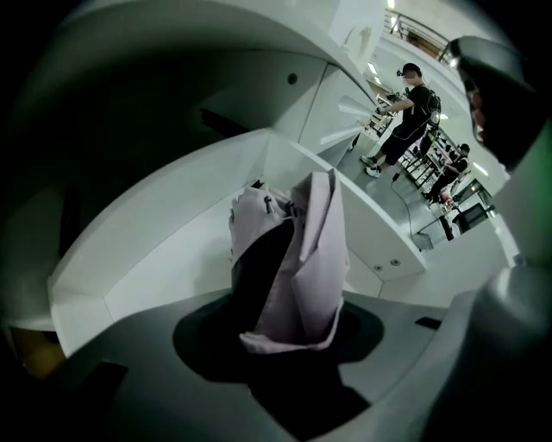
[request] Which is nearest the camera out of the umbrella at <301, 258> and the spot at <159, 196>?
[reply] umbrella at <301, 258>
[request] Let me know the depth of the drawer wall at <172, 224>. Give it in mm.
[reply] 156
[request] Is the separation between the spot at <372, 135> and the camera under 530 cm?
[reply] yes
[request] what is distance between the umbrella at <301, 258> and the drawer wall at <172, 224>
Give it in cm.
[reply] 18.4
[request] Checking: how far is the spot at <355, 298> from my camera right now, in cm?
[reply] 7.2
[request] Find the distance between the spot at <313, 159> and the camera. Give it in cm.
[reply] 17.8
